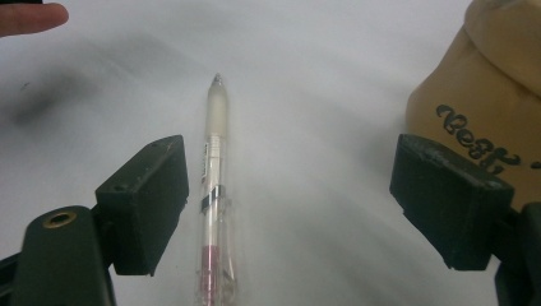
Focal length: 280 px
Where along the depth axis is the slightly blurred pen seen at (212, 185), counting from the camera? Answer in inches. About 5 in.
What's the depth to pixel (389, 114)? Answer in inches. About 6 in.
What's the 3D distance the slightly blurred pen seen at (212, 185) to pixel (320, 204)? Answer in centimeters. About 5 cm.
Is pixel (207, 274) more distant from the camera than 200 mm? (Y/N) N.
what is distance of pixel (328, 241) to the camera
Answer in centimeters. About 12 cm.
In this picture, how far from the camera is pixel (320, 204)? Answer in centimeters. About 13 cm.
